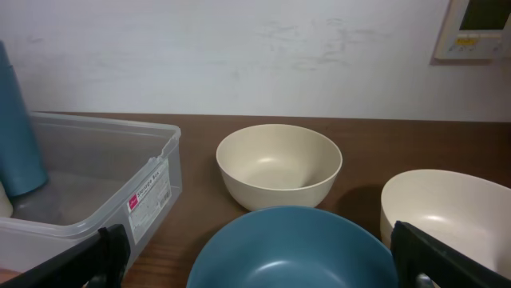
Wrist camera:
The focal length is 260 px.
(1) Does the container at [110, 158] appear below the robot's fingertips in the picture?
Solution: no
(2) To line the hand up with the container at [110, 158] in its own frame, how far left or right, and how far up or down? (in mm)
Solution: left 211 millimetres and down 107 millimetres
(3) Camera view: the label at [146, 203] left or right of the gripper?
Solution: left
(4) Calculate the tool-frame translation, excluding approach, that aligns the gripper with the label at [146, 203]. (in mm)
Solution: left 112 millimetres and down 98 millimetres
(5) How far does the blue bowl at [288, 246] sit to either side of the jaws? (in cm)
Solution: right 3.5 centimetres
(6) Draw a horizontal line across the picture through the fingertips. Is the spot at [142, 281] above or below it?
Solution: below
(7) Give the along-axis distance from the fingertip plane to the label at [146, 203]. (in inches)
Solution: 5.8 inches
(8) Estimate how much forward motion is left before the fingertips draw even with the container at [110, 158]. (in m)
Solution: 0.262 metres
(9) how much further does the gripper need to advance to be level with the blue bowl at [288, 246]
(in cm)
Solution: 12.5 centimetres
